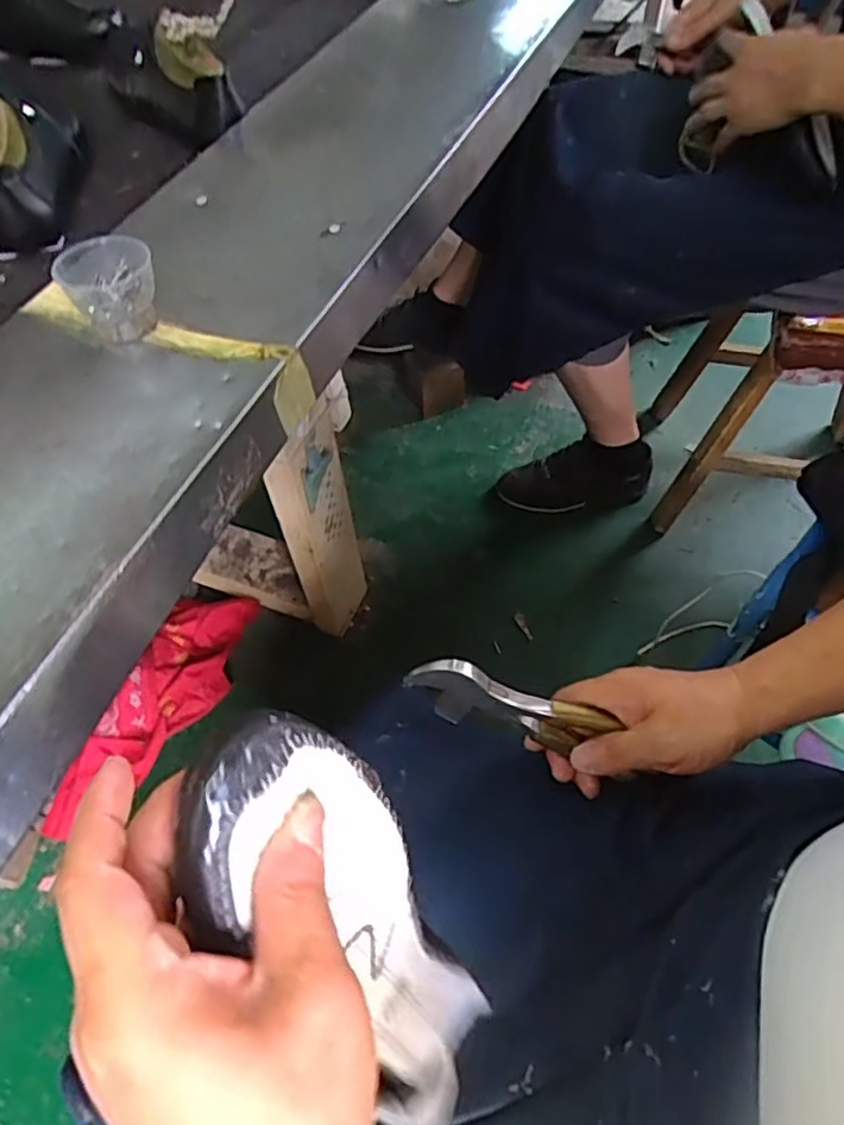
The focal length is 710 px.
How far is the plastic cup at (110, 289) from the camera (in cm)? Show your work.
Edges: (114, 234), (115, 344)
Real size: about 7.8 cm
Size in pixels = sqrt((115 - 114)^2 + (344 - 234)^2) = 110 px
Depth = focal length * real size / size in pixels = 710 * 7.8 / 110 = 50.3 cm
